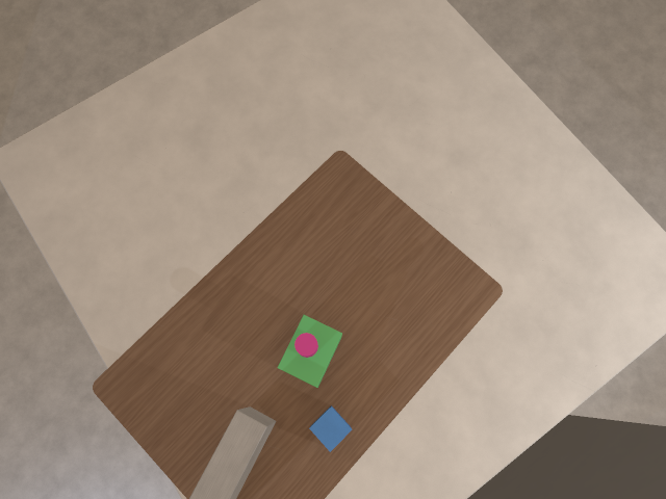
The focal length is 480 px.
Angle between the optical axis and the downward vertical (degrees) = 16
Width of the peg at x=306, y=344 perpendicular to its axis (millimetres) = 26
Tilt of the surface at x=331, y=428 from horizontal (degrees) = 0
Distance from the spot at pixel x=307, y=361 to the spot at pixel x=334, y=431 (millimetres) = 88
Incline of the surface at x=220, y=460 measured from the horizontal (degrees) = 0
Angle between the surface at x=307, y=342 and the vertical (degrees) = 90
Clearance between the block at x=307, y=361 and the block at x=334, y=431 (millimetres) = 27
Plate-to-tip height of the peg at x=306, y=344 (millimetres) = 27
